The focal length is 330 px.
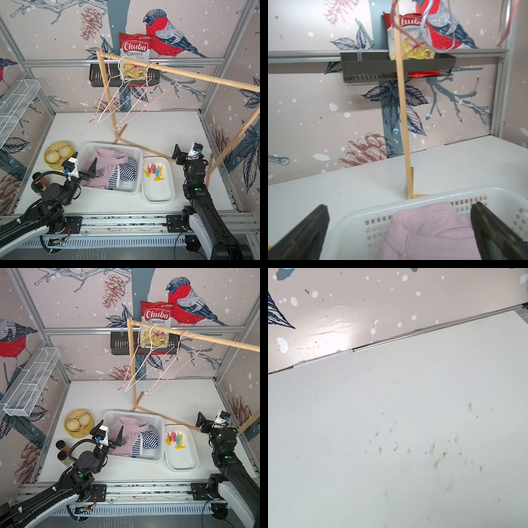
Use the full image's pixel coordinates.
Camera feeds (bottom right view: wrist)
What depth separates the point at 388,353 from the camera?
530mm

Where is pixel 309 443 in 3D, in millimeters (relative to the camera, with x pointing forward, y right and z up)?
(410, -110, -51)

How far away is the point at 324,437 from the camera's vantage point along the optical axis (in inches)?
16.33

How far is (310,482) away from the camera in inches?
14.40

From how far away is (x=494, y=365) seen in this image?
0.455m

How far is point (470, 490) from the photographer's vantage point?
32.2cm

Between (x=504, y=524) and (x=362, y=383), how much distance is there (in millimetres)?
268

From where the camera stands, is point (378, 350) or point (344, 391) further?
point (378, 350)

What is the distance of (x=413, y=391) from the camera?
447mm

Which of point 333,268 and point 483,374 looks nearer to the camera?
point 483,374

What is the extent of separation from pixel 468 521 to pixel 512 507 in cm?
4.0

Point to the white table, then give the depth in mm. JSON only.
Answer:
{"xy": [371, 436], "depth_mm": 399}

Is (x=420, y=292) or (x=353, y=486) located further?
(x=420, y=292)

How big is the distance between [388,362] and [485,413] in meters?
0.181

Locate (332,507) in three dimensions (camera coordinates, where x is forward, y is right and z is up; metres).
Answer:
(0.337, -0.066, -0.101)

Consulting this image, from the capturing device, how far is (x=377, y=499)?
1.098 feet

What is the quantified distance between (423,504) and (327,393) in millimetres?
229

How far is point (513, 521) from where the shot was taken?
0.963 ft
